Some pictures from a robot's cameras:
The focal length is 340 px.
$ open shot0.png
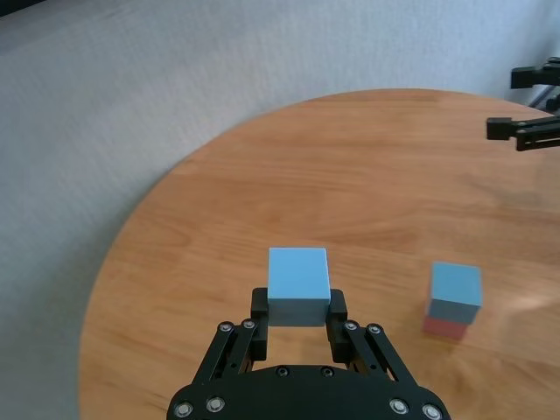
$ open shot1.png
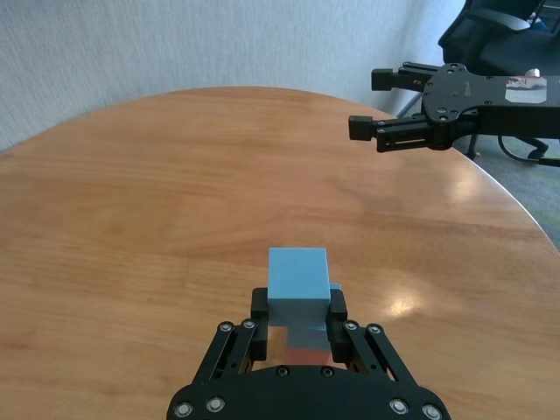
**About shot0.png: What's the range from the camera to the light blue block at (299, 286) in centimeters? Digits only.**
16.6

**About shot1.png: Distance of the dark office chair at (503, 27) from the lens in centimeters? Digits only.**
113.5

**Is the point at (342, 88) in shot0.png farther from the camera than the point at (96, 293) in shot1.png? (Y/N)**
Y

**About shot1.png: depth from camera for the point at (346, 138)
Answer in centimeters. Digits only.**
40.9

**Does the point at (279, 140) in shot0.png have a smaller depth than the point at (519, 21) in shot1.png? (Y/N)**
Y

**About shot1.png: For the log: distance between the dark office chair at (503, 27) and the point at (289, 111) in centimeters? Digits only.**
112.1

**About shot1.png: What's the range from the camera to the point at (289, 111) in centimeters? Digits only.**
45.0

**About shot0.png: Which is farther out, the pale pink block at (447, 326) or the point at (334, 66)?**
point at (334, 66)

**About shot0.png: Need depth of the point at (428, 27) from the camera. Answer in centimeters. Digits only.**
77.2

